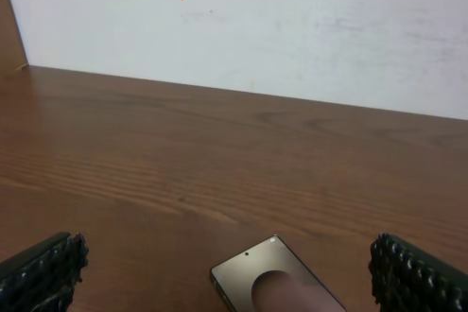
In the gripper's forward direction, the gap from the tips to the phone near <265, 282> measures 10.5cm.
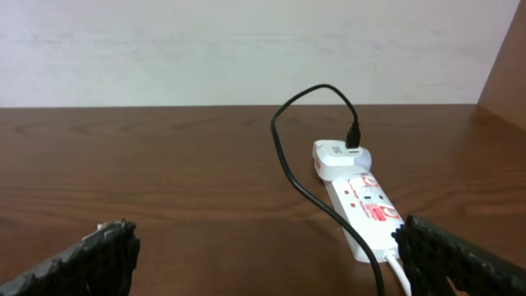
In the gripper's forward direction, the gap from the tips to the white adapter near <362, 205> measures 17.6cm.
